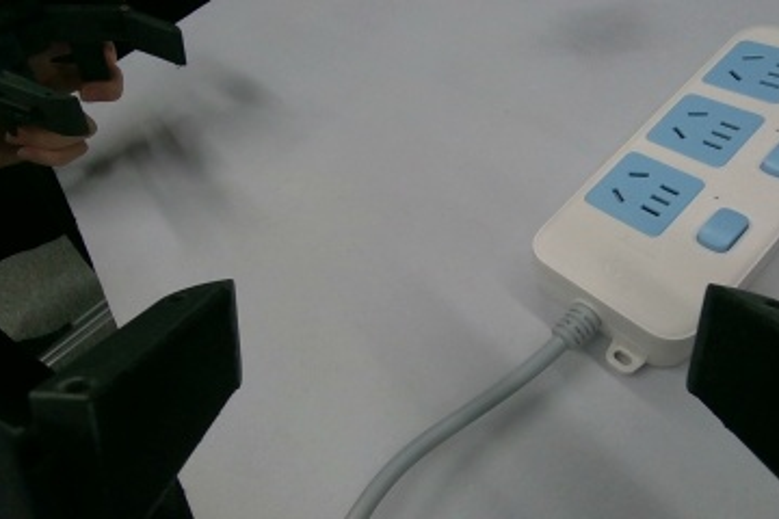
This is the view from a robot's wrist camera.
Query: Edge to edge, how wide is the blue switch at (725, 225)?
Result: 1.2 cm
